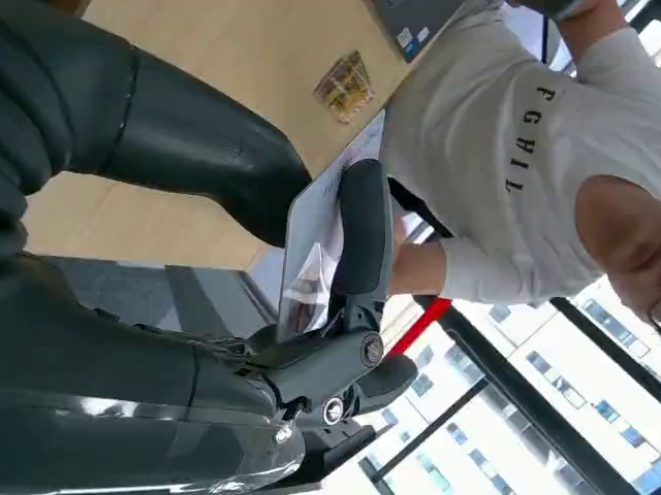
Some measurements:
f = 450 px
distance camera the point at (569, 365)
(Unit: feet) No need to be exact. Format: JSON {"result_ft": 10}
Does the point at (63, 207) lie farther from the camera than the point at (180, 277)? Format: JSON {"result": false}
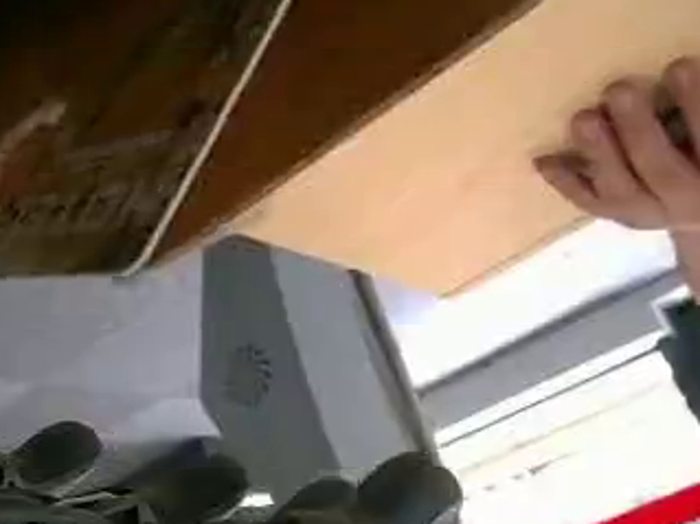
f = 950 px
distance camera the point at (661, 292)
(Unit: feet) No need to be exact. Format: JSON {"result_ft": 11}
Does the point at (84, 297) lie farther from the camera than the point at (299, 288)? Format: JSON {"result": true}
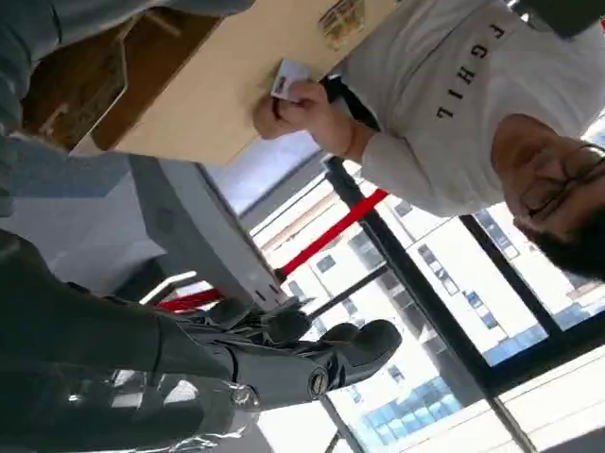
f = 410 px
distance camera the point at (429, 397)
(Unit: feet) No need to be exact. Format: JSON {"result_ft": 12}
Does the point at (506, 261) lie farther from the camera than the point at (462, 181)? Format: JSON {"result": true}
